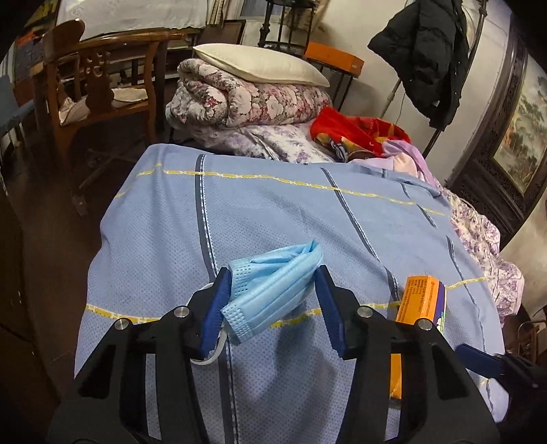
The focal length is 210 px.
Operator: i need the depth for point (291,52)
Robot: About 120.5 centimetres.
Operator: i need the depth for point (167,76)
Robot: About 205.8 centimetres.
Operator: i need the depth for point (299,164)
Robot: About 27.4 centimetres.
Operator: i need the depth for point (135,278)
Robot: About 12.3 centimetres.
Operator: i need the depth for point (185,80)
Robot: About 73.6 centimetres.
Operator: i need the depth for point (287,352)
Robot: About 11.6 centimetres.
